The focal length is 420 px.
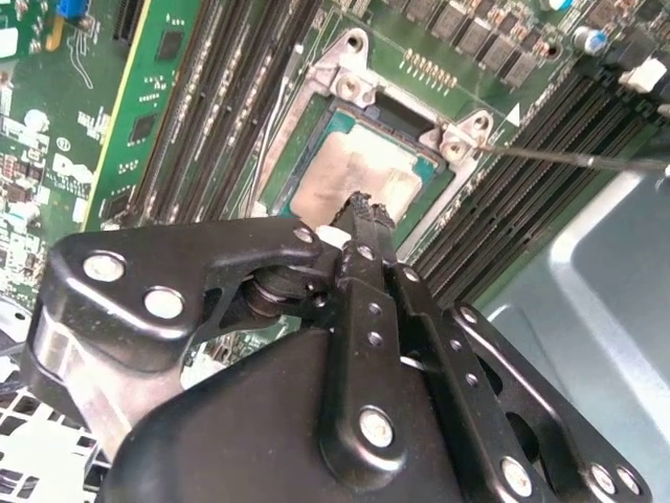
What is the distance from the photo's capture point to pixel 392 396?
0.069 meters

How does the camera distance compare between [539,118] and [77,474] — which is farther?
[77,474]

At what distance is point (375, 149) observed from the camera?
157mm

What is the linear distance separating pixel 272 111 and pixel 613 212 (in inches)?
5.66

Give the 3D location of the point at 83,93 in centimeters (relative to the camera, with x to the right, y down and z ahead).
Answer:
(-9.3, -5.8, 15.3)

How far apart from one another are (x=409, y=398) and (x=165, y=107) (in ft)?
0.425

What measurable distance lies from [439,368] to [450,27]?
0.113 meters

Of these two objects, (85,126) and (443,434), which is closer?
(443,434)

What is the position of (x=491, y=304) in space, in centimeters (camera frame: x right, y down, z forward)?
(7.8, 2.7, 20.5)

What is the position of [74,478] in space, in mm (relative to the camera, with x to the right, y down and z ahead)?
(-140, 124, 223)

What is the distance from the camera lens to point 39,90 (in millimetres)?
152

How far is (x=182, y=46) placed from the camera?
0.136m

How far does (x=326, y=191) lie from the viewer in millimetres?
167

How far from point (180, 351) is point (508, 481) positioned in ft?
0.182

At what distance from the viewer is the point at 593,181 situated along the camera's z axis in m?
0.171

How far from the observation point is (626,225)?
162mm

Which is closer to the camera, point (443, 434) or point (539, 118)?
point (443, 434)

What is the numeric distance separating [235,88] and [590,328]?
159 millimetres

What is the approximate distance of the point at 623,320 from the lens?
0.481 ft

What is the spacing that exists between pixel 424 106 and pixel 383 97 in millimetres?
16

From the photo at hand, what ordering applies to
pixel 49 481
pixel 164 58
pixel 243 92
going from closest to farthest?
pixel 164 58 → pixel 243 92 → pixel 49 481

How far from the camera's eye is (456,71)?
5.79 inches

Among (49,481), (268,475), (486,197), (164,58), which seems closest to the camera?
(268,475)
